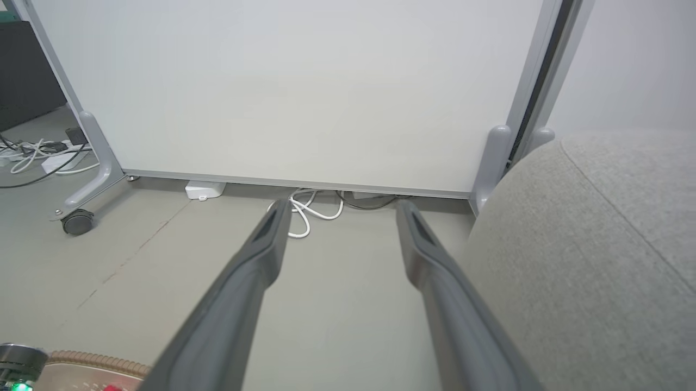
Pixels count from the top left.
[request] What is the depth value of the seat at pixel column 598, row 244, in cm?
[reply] 15.6 centimetres
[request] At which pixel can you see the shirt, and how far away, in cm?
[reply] no shirt in view
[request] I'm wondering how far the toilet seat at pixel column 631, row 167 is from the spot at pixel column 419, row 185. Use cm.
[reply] not visible
